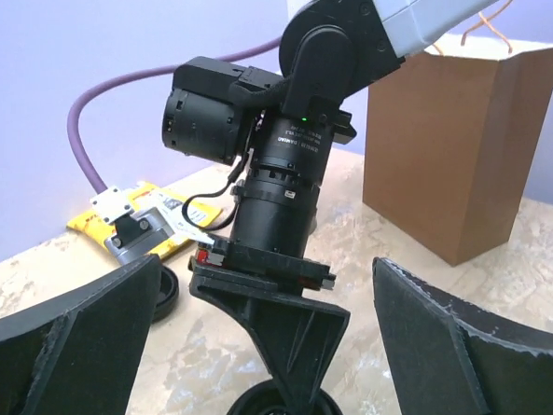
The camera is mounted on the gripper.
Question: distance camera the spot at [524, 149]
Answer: 0.438 m

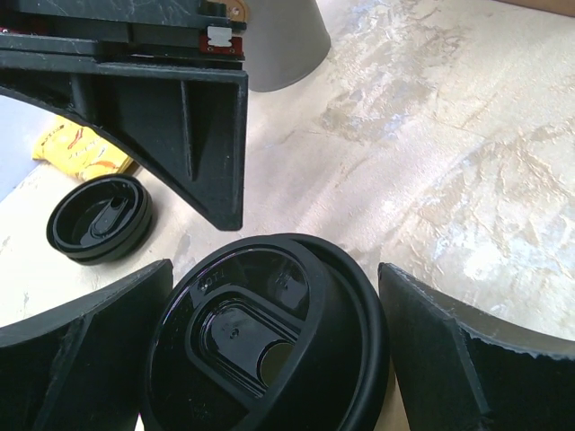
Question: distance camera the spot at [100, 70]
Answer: 0.121 m

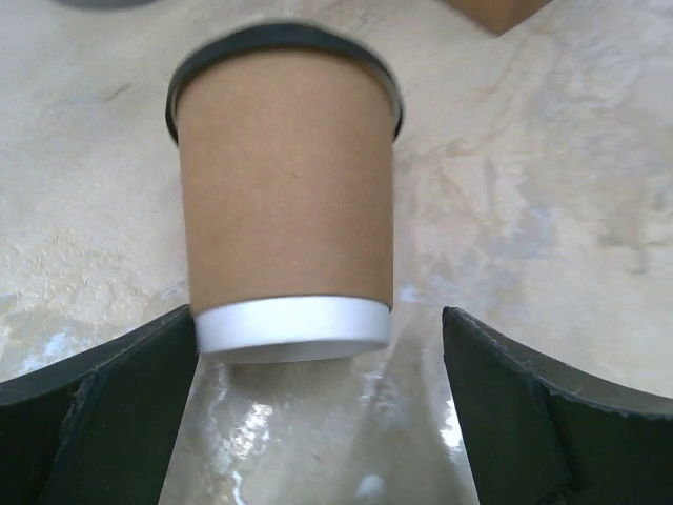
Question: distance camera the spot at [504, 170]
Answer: 0.217 m

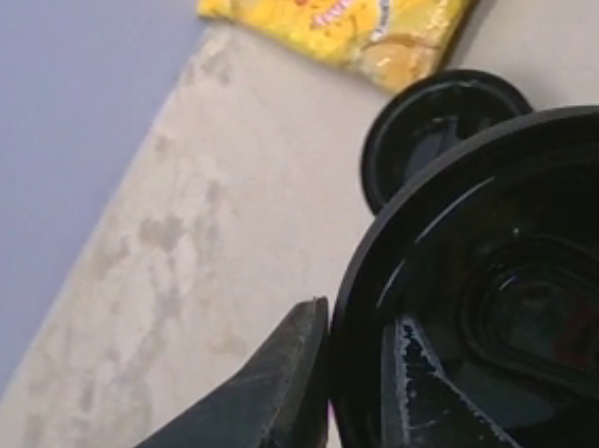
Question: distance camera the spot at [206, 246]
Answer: 0.546 m

